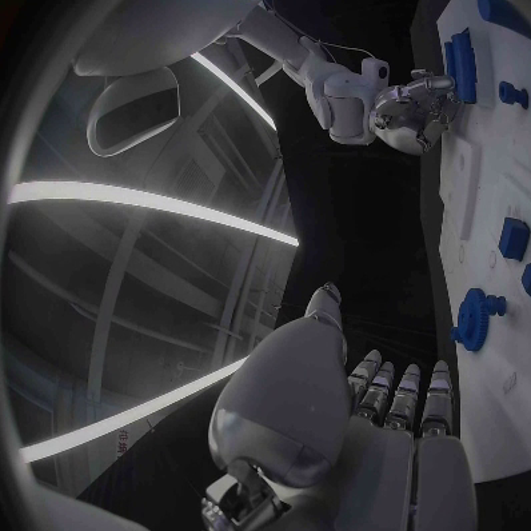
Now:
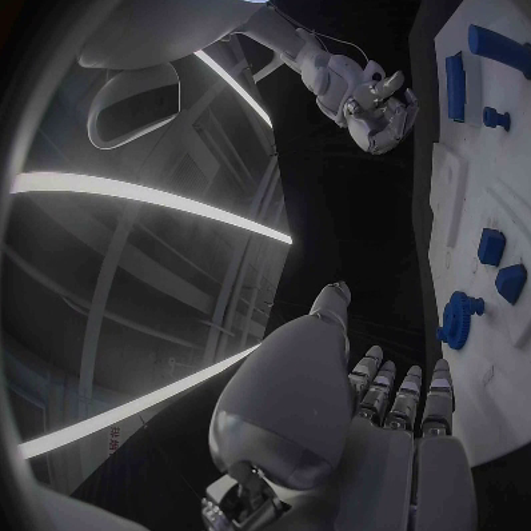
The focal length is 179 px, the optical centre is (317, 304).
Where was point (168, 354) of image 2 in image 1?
[177, 358]
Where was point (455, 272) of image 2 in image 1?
[470, 268]
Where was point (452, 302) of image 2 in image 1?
[468, 300]
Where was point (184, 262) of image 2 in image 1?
[191, 266]
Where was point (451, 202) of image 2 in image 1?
[464, 191]
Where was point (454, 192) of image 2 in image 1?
[466, 180]
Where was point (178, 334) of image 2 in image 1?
[186, 338]
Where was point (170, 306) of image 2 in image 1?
[177, 310]
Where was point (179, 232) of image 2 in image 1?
[186, 237]
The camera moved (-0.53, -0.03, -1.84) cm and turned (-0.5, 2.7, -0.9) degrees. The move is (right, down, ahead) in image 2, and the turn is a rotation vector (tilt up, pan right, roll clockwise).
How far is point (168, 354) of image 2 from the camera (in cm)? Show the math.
Match in image 1: (177, 358)
Lens distortion: too large to triangulate
Depth ≈ 170.1 cm
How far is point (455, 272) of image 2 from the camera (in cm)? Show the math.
Match in image 1: (470, 268)
Lens distortion: too large to triangulate
Depth ≈ 20.1 cm
